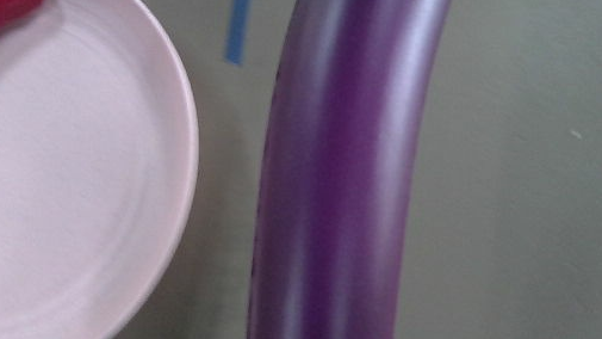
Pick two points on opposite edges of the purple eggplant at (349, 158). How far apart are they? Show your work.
True size ≈ 2.9 cm
Endpoints: (265, 144), (413, 169)
Size in pixels = sqrt((413 - 265)^2 + (169 - 144)^2) = 150 px
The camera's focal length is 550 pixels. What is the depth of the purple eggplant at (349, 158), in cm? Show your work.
Depth = focal length * true size / size in pixels = 550 * 2.9 / 150 = 10.6 cm
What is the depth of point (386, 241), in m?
0.101
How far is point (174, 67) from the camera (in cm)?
26.7
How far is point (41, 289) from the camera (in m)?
0.260
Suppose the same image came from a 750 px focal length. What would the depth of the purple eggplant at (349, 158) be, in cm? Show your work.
Depth = focal length * true size / size in pixels = 750 * 2.9 / 150 = 14.5 cm
